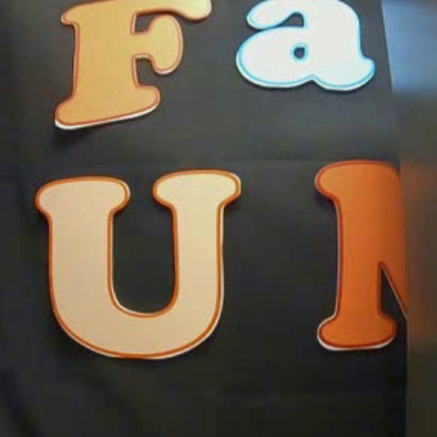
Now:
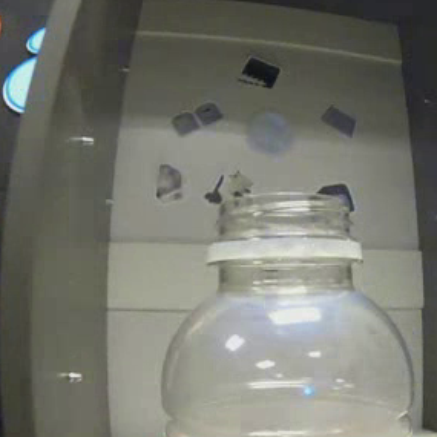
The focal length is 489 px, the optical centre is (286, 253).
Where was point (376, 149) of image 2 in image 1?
out of view
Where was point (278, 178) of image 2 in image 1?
out of view
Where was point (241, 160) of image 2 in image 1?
out of view
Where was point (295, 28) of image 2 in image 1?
out of view
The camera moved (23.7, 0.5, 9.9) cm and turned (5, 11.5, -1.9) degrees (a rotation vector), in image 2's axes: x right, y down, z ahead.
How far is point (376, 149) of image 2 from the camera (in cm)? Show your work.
Match in image 1: out of view, so can't triangulate
Estimated depth ≈ 58.6 cm
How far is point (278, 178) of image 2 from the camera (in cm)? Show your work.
Match in image 1: out of view, so can't triangulate
Estimated depth ≈ 54.5 cm
